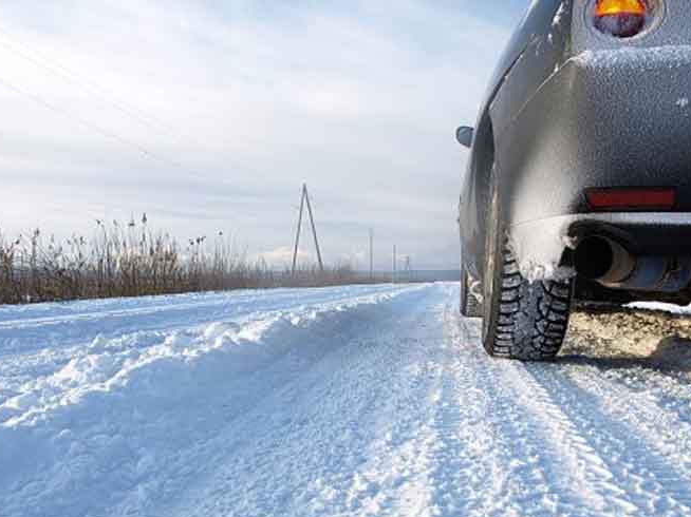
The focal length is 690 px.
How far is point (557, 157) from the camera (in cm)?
124.2
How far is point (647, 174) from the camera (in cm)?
116.1
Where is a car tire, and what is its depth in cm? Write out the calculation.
Location: (520, 299)
Endpoints: (492, 168), (539, 360)
Span in pixels = √((539 − 492)² + (360 − 168)²) = 198 px
Real span ≈ 45.3 cm
Distance = focal length × real span ÷ span in pixels = 690 × 45.3 ÷ 198 = 157.9 cm
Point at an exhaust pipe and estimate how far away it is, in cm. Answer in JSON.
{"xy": [632, 268], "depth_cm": 148.9}
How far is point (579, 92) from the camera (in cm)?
116.6
